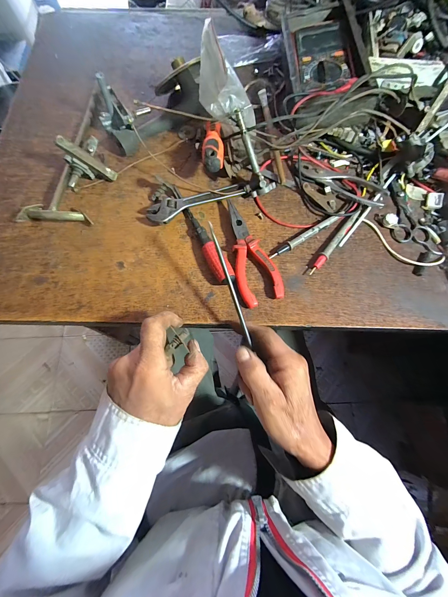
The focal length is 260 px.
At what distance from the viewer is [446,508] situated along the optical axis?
23.07 inches

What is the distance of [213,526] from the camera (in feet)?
0.862

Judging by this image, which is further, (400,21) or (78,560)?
(400,21)

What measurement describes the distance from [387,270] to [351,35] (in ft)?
1.186

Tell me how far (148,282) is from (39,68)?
0.448m

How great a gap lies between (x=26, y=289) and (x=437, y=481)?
1298mm

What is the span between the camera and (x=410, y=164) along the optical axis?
0.350 meters

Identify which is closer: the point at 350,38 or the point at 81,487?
the point at 81,487

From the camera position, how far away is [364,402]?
106.5cm

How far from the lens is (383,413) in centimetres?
102.9

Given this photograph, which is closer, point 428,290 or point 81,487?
point 81,487

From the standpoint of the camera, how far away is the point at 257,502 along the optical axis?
0.927 ft

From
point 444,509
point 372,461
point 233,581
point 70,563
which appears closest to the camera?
point 233,581

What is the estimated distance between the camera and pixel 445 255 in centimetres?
34.8

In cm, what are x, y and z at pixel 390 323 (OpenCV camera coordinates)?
(20.5, 3.1, 31.7)

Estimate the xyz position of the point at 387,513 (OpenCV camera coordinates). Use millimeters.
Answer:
(184, 241, 288)

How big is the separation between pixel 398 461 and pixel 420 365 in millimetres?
414

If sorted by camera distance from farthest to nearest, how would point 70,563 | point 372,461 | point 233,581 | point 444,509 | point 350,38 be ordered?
point 444,509
point 350,38
point 372,461
point 70,563
point 233,581

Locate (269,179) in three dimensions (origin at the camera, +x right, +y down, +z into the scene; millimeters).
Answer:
(66, -173, 372)

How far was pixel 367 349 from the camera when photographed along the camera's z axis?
1020 mm

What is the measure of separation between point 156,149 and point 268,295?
27.6 cm

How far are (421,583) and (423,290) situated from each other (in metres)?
0.314

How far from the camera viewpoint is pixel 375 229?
355 millimetres
